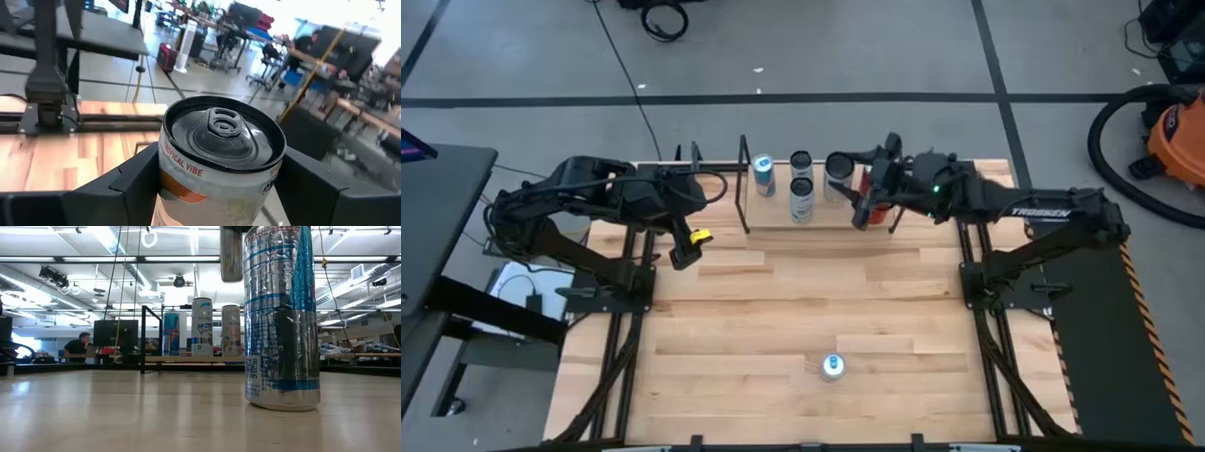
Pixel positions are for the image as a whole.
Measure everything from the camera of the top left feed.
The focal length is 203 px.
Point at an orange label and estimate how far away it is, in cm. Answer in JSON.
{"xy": [181, 189], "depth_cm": 7.8}
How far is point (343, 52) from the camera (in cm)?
227.7
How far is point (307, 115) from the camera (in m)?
2.187
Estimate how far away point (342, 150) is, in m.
2.333
